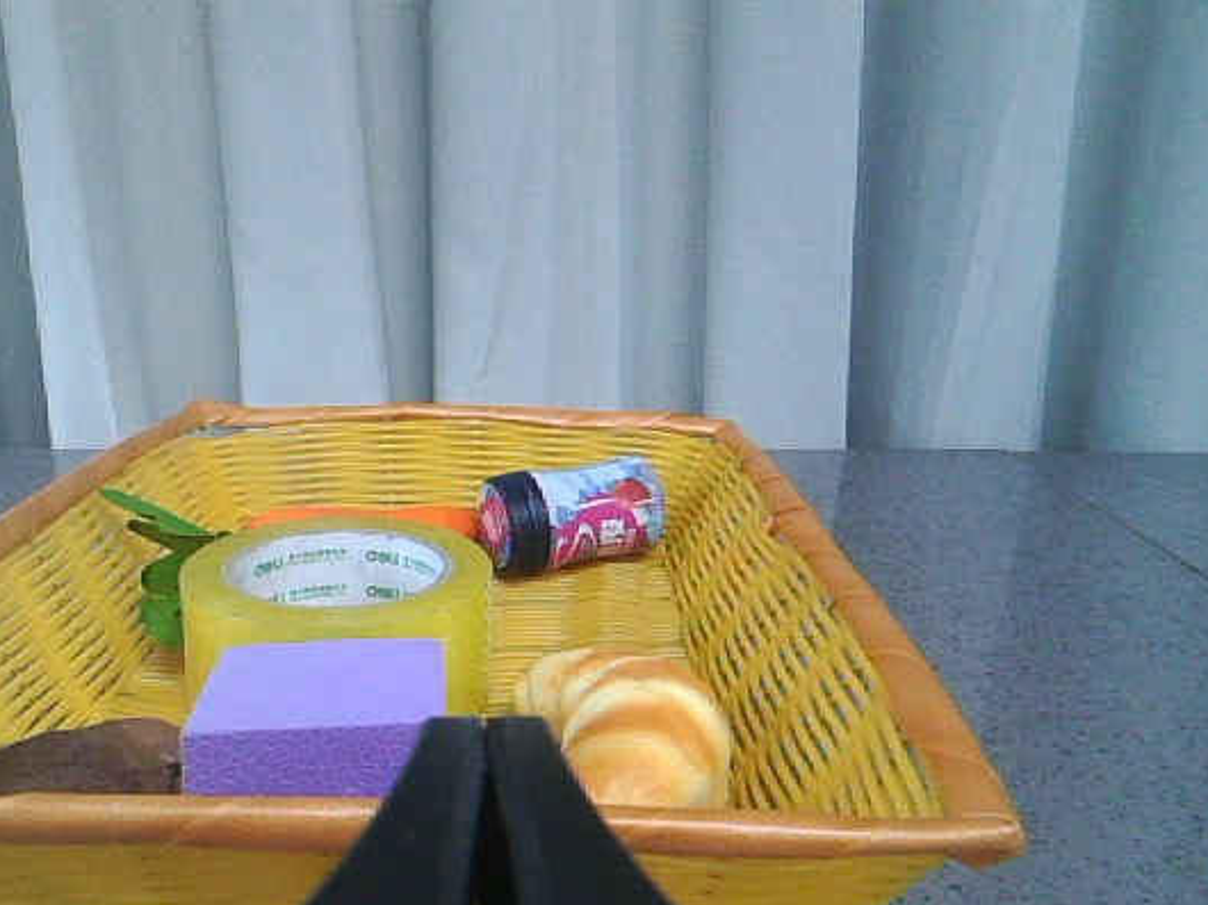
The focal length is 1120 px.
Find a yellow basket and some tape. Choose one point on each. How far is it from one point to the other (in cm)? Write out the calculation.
Yellow basket: pixel (864, 785), depth ≈ 26.8 cm
Tape: pixel (329, 575), depth ≈ 43.0 cm
Gap across the image ≈ 15.5 cm
Depth gap = 43.0 − 26.8 = 16.2 cm
Straight-line distance = √(gap across the image² + depth gap²) = √(15.5² + 16.2²) = 22.4 cm
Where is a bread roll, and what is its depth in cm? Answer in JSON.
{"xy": [637, 723], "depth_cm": 30.5}
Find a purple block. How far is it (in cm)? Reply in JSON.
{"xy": [308, 719], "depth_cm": 25.3}
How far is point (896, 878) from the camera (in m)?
0.220
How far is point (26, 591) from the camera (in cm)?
36.9
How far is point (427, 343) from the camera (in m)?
0.730
